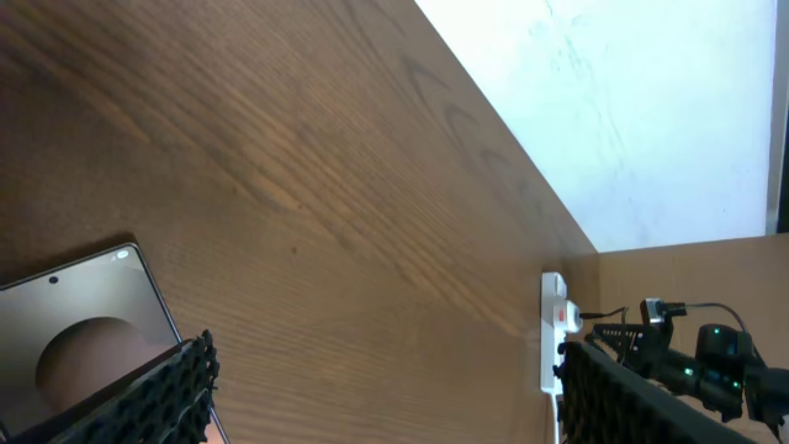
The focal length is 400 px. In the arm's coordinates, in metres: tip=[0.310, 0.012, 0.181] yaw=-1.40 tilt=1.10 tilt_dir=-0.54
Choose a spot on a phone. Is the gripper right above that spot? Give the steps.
Phone: at (86, 320)
Going straight down, the gripper lands at: (111, 348)
Offset right in the image ≈ -0.014 m
Offset up in the image ≈ 0.014 m
Image right, in the arm's axes = (cos(yaw), sin(yaw)) = (cos(-1.40), sin(-1.40)) = (0.170, -0.985)
Image up, in the arm's axes = (-sin(yaw), cos(yaw)) = (0.985, 0.170)
Move = offset right * image right + offset up * image up = -0.014 * (0.170, -0.985) + 0.014 * (0.985, 0.170) = (0.011, 0.016) m
New position = tip + move = (0.310, 0.012) + (0.011, 0.016) = (0.321, 0.028) m
Length of the move = sqrt(0.011^2 + 0.016^2) = 0.019 m
Lined up (within 0.02 m)? 0.019 < 0.02, so yes
